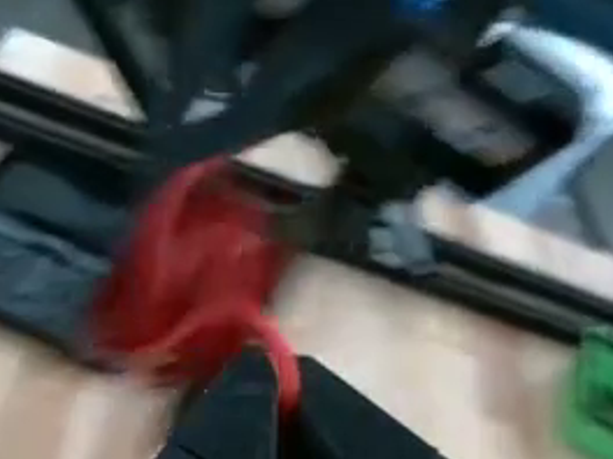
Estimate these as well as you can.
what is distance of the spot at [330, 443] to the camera 7.7 cm.
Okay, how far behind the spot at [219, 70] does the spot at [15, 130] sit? 41.3 cm.
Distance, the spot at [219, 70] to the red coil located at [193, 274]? 6.1 cm.
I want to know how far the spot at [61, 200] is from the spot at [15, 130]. 7.8 cm.
